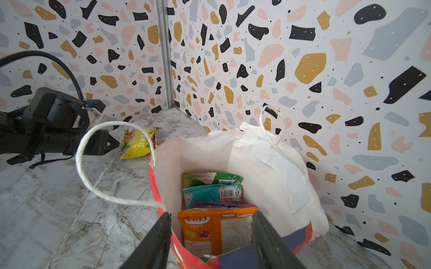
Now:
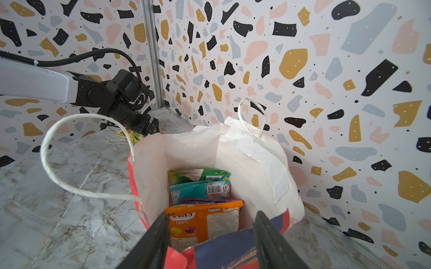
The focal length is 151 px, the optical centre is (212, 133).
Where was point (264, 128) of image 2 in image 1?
[276, 132]
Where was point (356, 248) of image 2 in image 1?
[371, 260]
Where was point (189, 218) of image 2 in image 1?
[203, 222]
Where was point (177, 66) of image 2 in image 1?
[189, 68]
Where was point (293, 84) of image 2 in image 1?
[310, 89]
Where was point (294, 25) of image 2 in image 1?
[313, 29]
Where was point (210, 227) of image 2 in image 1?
[224, 232]
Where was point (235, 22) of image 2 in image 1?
[250, 25]
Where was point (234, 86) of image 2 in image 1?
[246, 89]
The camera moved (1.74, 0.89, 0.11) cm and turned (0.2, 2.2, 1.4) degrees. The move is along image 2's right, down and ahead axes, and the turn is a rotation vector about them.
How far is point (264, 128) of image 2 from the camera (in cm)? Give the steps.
Match in image 1: (276, 132)
Lens distortion: small
Without the rotation = (276, 132) rotated by (-0.2, -2.2, -1.4) degrees = (269, 131)
Shift in x = 269 - 264 = 5 px, too small to triangulate
Depth by eye ≈ 46.5 cm
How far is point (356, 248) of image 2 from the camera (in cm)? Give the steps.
Match in image 1: (371, 260)
Lens distortion: small, but non-square pixels can throw off triangulation
Depth by eye ≈ 37.1 cm
